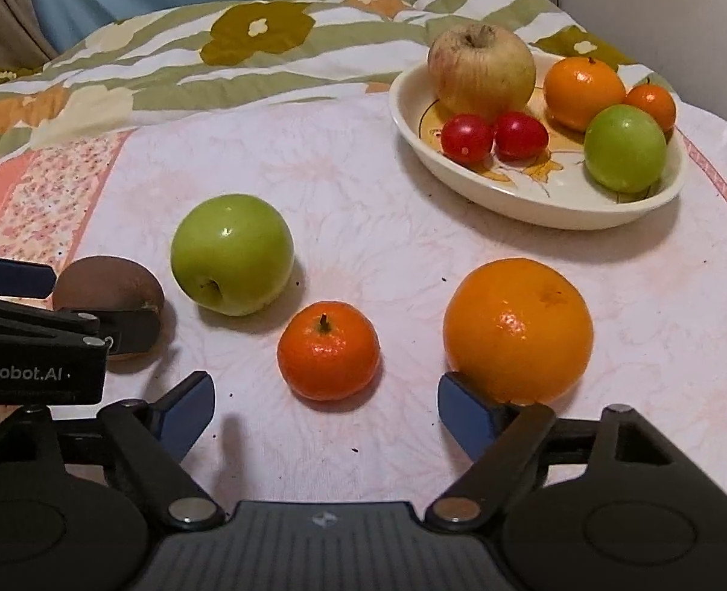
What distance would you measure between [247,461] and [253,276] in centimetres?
7.4

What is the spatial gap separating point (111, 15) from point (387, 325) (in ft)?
5.186

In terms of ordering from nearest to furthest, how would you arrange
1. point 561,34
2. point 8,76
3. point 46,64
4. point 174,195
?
point 174,195, point 561,34, point 8,76, point 46,64

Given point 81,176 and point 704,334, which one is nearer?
point 704,334

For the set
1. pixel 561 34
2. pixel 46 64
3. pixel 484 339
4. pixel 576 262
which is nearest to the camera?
pixel 484 339

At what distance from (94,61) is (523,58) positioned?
1.125 m

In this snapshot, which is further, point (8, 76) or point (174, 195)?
point (8, 76)

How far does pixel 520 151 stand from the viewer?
0.248 metres

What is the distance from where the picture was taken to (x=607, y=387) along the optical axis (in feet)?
0.566

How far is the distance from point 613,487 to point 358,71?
2.577 ft

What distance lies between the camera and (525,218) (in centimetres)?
21.7

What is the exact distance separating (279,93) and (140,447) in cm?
72.3

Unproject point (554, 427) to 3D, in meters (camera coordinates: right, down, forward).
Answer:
(0.042, 0.029, 0.090)

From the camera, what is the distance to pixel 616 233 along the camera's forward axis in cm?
22.6

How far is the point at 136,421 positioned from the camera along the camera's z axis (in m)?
0.082

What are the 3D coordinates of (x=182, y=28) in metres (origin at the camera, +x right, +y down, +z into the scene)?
(-0.423, -0.641, 0.876)

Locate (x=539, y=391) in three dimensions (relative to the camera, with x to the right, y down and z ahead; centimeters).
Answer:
(6.2, 3.4, 14.8)

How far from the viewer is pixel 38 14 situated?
1.018 metres

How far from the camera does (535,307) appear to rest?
0.149 metres

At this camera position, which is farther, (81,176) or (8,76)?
(8,76)

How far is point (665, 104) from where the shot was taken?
22.1 cm

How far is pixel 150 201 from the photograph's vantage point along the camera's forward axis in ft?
0.866

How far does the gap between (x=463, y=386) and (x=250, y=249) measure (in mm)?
100
